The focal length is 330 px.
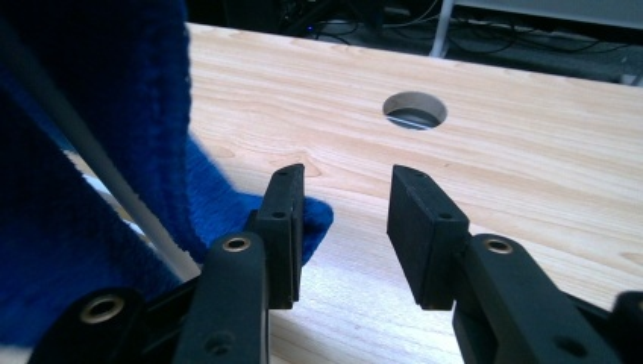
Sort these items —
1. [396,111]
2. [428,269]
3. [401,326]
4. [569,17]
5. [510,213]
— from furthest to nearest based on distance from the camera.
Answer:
[569,17]
[396,111]
[510,213]
[401,326]
[428,269]

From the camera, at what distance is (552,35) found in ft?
5.137

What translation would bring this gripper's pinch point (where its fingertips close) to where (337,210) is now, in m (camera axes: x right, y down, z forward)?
(0.001, 0.011, 0.091)

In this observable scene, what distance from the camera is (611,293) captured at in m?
0.161

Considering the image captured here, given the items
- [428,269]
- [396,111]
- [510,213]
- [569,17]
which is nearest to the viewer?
[428,269]

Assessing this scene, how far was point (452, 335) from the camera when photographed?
0.499 feet

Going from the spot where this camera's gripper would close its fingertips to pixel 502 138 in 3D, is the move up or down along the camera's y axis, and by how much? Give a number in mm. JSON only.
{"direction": "up", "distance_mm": 37}

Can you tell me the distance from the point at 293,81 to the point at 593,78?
157.7 centimetres

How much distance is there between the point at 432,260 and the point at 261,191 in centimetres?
15.5

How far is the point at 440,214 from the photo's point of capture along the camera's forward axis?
0.076 meters

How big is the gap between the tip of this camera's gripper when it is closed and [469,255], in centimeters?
4.9

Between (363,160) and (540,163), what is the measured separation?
11.8cm

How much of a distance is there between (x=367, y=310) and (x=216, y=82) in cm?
24.5

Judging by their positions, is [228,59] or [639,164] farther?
[228,59]

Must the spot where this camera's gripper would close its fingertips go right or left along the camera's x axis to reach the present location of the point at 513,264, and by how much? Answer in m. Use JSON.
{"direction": "right", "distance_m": 0.029}

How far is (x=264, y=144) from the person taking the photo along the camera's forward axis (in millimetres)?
246

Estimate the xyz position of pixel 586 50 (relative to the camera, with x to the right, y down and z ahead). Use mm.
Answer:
(1190, -588, 1468)

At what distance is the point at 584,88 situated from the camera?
0.880ft

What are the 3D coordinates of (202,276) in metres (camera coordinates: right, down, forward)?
(-0.022, 0.018, 0.061)

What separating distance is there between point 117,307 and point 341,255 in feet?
0.444

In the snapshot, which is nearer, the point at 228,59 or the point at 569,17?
the point at 228,59

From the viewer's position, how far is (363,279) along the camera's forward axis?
0.173 meters

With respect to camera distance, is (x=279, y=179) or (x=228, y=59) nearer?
(x=279, y=179)

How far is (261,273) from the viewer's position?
6.2 centimetres

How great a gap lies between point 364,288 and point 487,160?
4.97 inches

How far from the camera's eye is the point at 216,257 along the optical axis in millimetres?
66

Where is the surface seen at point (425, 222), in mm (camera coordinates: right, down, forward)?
(25, 10, 78)
